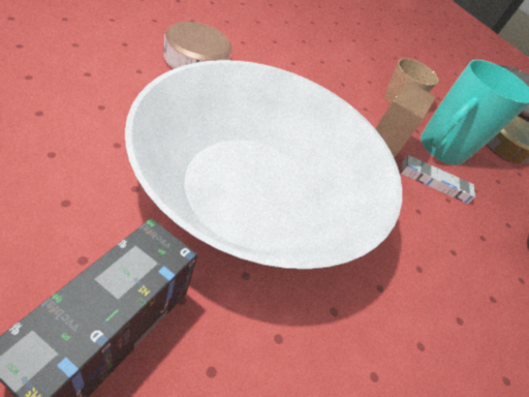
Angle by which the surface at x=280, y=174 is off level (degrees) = 0
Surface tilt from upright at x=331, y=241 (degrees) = 37
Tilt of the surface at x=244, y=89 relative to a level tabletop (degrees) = 53
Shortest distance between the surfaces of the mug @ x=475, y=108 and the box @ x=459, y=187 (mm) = 25
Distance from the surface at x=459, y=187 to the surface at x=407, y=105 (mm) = 136
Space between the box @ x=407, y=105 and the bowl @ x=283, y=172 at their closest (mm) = 30
